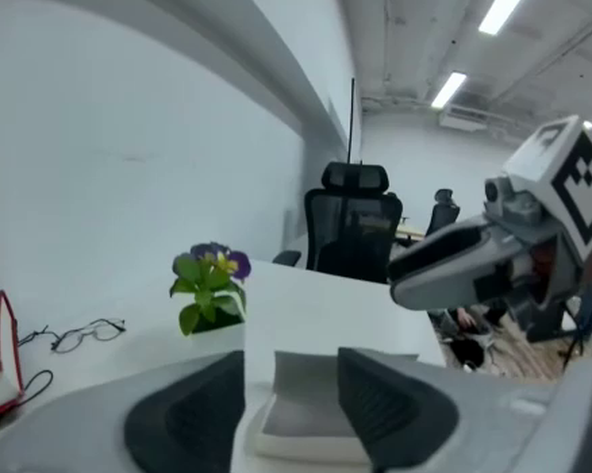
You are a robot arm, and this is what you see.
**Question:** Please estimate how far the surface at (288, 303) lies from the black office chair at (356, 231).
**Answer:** 0.725 meters

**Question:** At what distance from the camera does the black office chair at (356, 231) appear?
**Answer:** 1.019 meters

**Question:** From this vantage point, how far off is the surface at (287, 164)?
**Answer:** 1.022 meters

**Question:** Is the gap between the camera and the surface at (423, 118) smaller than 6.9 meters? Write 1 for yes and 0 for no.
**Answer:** 1

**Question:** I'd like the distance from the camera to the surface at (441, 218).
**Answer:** 1.911 meters

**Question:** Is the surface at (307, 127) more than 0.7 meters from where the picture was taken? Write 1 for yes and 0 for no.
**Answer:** 1

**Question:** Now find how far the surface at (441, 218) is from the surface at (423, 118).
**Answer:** 2.889 meters

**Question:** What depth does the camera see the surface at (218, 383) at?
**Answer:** 0.063 meters

